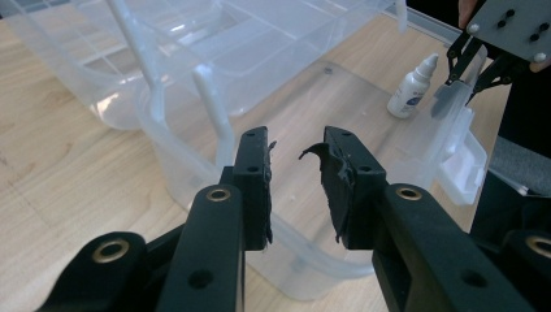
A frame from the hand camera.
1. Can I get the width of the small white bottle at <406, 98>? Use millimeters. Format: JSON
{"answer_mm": 30}
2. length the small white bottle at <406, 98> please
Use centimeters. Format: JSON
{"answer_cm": 8.2}
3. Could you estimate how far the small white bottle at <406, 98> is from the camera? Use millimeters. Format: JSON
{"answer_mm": 338}
